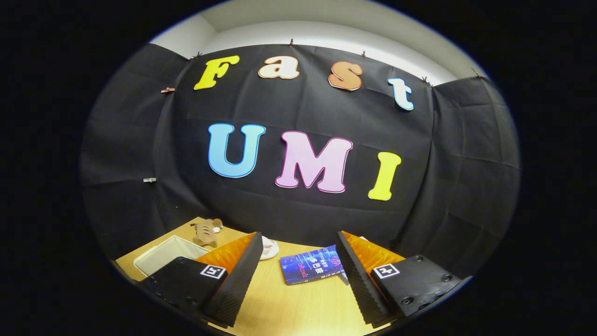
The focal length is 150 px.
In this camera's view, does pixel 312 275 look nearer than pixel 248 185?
Yes

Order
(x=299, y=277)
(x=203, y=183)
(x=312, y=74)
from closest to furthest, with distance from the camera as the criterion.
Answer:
(x=299, y=277)
(x=312, y=74)
(x=203, y=183)

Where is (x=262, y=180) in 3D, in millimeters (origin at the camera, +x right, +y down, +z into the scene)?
(-210, 41, 773)

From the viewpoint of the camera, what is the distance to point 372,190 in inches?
30.67

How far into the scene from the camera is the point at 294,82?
71.6 cm

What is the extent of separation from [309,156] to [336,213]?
1.219ft

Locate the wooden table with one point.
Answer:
(289, 308)

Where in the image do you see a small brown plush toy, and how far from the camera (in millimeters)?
(206, 231), 586 millimeters

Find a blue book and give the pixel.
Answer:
[310, 269]

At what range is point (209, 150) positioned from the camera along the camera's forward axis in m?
0.768

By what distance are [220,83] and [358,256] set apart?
1140 mm

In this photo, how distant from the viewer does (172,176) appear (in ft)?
2.561

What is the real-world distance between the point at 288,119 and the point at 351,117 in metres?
0.330

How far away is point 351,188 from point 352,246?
698 millimetres

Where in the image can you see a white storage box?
[158, 255]

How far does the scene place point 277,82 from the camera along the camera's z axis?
718 mm

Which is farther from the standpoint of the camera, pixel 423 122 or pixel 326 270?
pixel 423 122

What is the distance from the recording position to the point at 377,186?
777 millimetres

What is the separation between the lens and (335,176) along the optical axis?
2.506 ft

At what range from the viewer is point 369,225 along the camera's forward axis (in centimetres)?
80.0

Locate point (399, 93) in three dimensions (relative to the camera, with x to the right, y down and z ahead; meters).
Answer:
(0.632, -0.601, 0.714)
